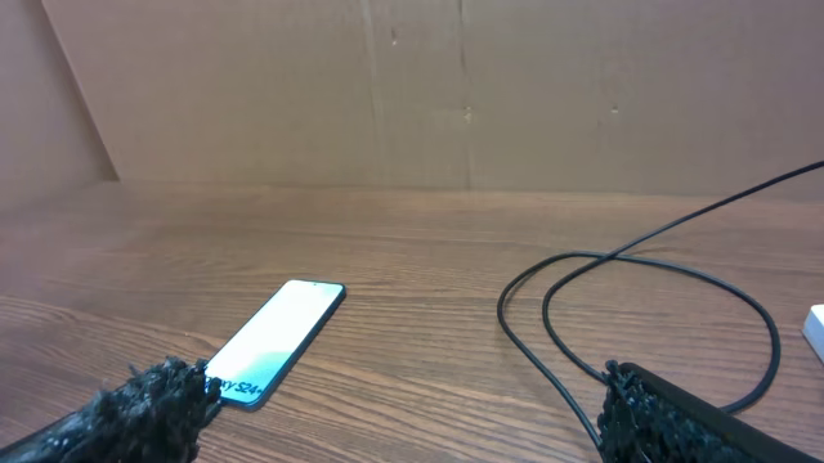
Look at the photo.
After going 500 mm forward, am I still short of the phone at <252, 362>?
no
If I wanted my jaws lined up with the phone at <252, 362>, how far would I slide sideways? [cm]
I'd say 13.5 cm left.
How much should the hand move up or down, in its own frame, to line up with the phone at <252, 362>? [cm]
You'd move 18.1 cm down.
